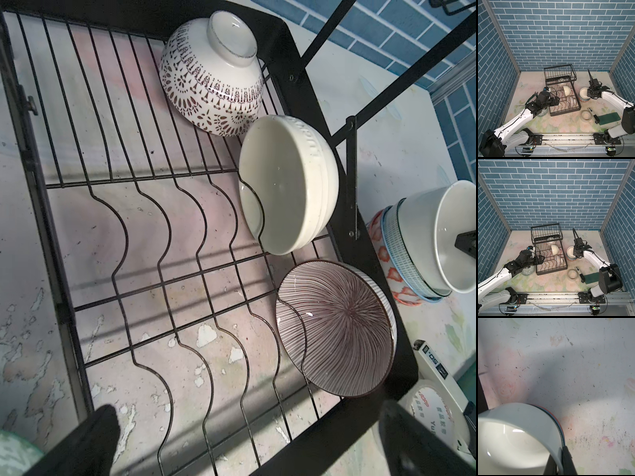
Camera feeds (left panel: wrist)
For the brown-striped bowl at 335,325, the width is 10.8 cm.
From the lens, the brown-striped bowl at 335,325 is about 26.7 cm away.
